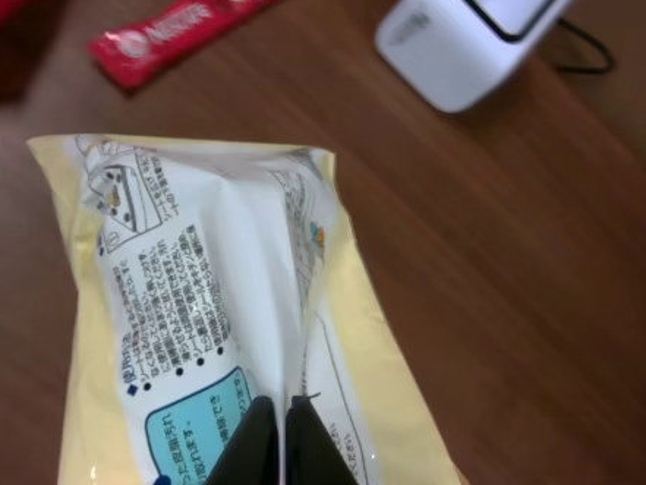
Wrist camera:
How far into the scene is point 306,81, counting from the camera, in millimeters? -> Its depth is about 333 millimeters.
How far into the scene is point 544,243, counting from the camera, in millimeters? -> Its depth is about 402 millimeters.
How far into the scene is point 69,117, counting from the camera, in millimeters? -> Its depth is about 254 millimeters.
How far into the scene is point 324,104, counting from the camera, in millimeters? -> Its depth is about 335 millimeters.
